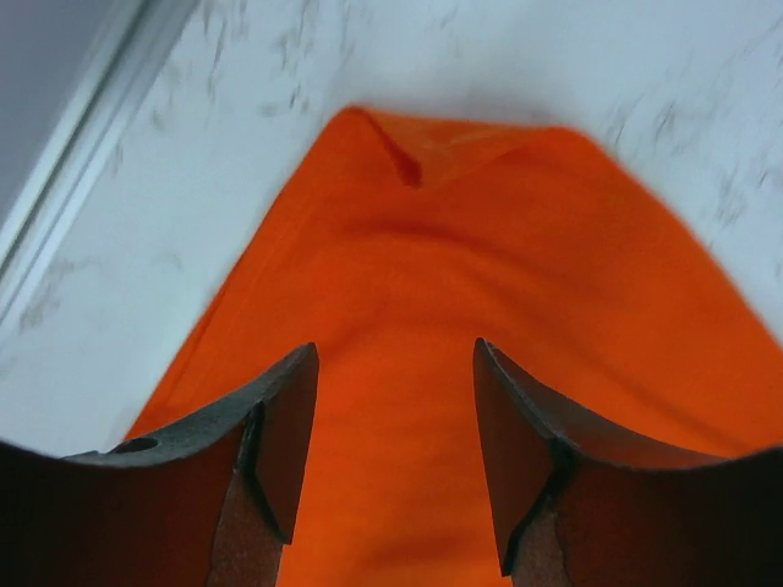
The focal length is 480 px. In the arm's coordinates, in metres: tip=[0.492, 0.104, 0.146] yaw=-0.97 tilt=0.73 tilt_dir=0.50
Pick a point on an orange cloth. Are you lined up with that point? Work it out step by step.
Orange cloth: pixel (420, 237)
Going straight down, the gripper lands at: (375, 294)
Error right in the picture ≈ 0.026 m
Error up in the picture ≈ 0.032 m
Picture right, in the arm's axes = (cos(yaw), sin(yaw)) = (cos(-0.97), sin(-0.97)) = (0.565, -0.825)
Picture up, in the arm's axes = (-sin(yaw), cos(yaw)) = (0.825, 0.565)
Move = error right * picture right + error up * picture up = 0.026 * (0.565, -0.825) + 0.032 * (0.825, 0.565) = (0.041, -0.003) m
Target = tip + move = (0.492, 0.104) + (0.041, -0.003) = (0.533, 0.101) m
Distance to move = sqrt(0.041^2 + (-0.003)^2) = 0.041 m
Lined up (within 0.02 m)? 0.041 >= 0.02, so no
